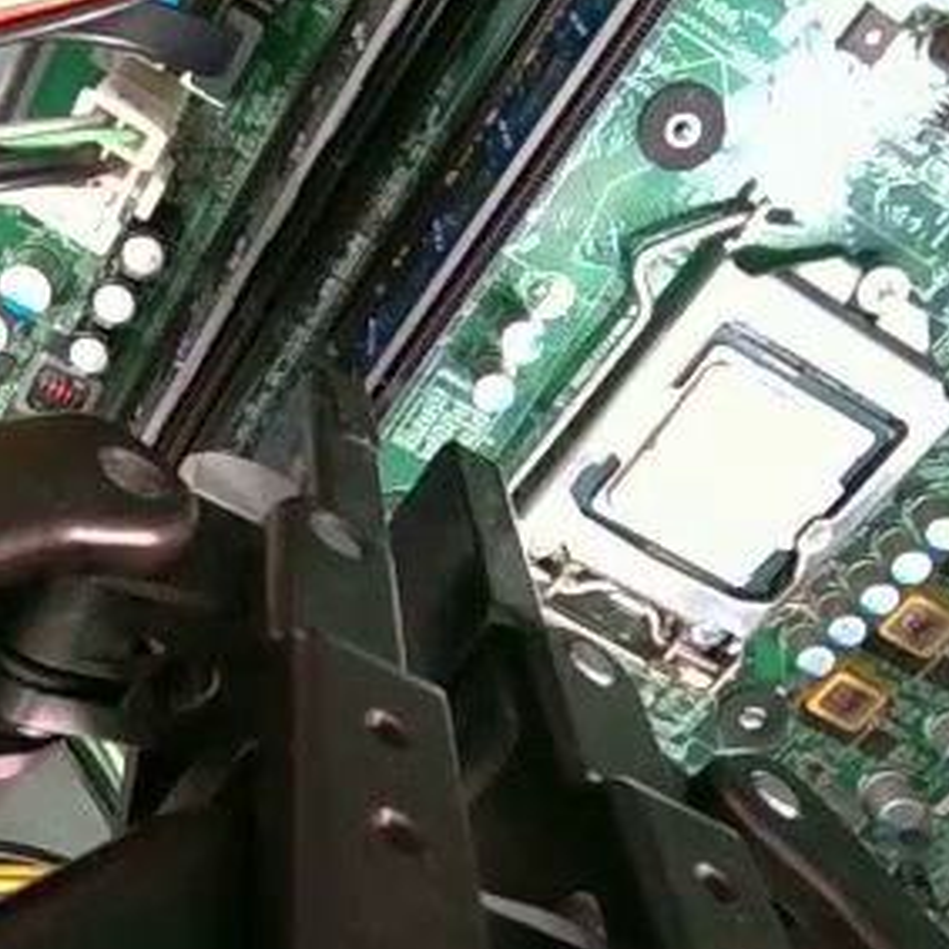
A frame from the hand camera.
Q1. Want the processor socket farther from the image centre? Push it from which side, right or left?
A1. left

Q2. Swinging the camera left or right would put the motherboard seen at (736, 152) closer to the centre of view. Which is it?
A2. right

